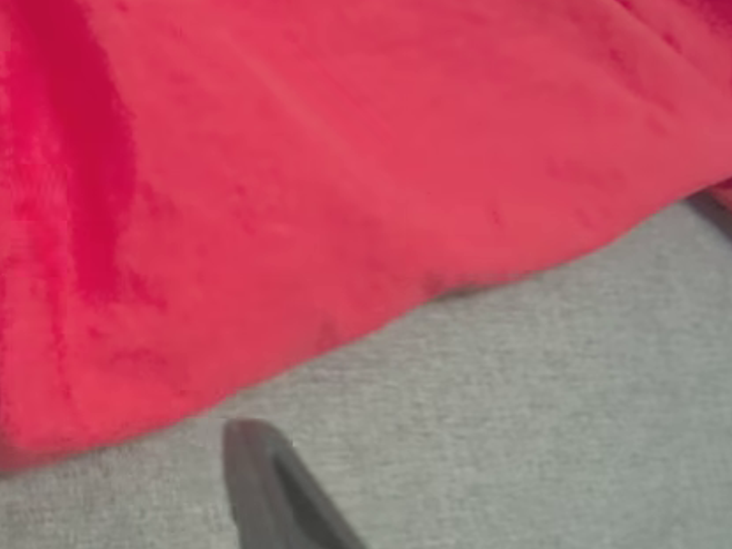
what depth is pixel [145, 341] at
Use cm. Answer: 12.9
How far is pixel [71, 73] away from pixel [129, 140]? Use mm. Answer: 16
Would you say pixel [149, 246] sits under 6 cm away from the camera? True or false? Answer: false
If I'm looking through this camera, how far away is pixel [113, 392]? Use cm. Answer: 12.4
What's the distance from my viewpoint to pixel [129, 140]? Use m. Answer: 0.135
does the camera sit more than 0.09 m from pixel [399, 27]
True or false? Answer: true
